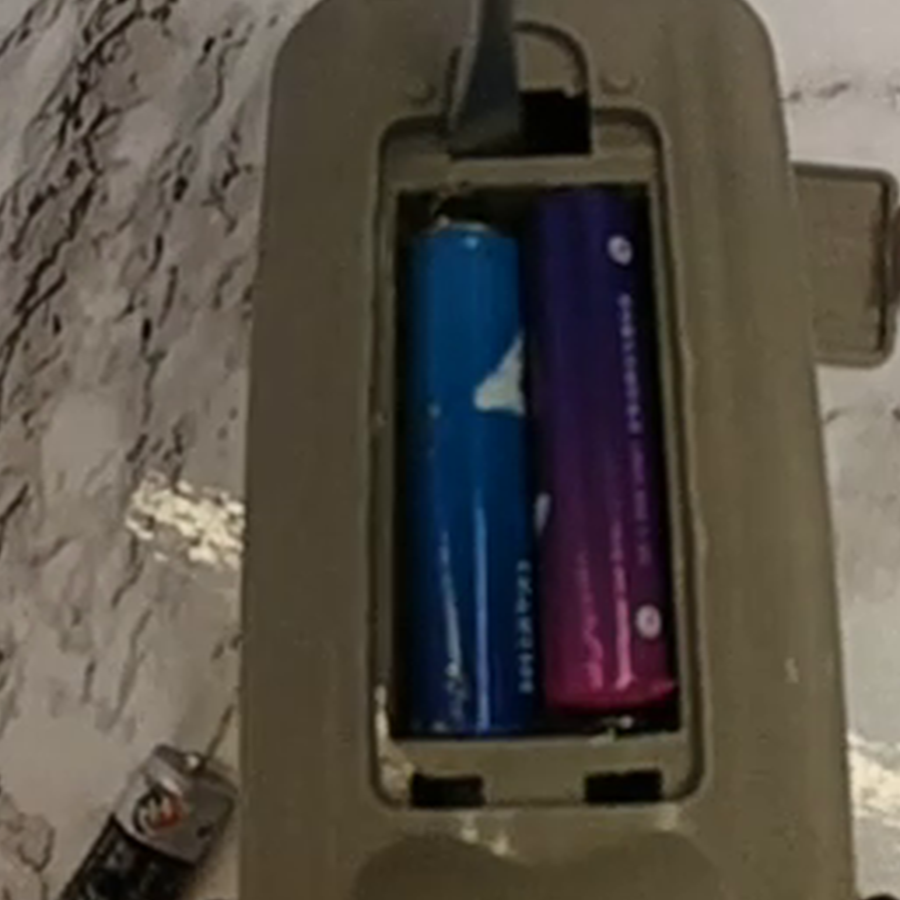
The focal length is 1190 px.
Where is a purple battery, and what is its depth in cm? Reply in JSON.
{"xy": [600, 513], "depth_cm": 9.0}
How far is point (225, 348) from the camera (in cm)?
13.9
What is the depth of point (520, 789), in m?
0.08
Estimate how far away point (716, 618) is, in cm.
8.6
